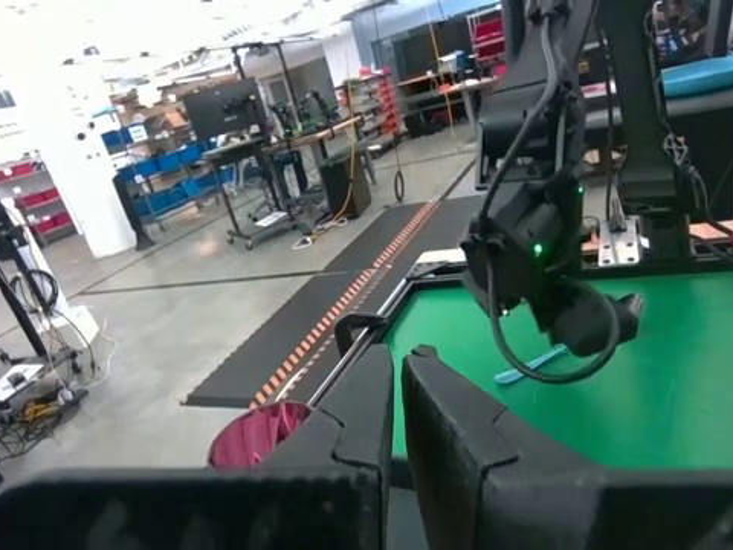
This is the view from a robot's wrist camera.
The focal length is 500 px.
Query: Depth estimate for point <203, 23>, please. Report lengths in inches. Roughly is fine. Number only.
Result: 210
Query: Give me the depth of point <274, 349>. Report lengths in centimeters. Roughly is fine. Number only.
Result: 262
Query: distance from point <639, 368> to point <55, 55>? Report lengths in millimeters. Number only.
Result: 5790
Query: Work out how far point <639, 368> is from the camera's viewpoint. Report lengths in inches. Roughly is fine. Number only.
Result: 20
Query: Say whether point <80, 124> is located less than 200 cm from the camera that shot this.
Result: no
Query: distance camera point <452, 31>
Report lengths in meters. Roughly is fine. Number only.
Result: 5.22
